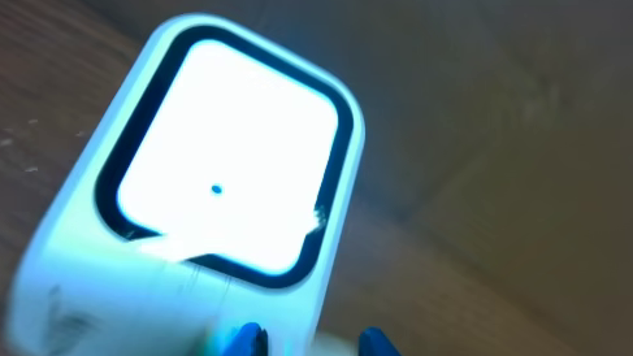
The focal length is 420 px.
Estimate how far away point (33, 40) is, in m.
0.22
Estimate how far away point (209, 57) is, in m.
0.15
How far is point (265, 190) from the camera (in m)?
0.14
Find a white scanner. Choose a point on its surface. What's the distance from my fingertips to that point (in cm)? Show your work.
Where the fingertips would meet: pixel (324, 349), depth ≈ 9.5 cm
White scanner: pixel (182, 247), depth ≈ 12.7 cm
Ahead = object depth - fingertip depth = 12.7 - 9.5 = 3.2 cm
Right of the fingertips ≈ -4.3 cm
Down from the fingertips ≈ -1.9 cm
Distance = √(ahead² + right² + down²) = √(3.2² + (-4.3)² + (-1.9)²) = 5.7 cm
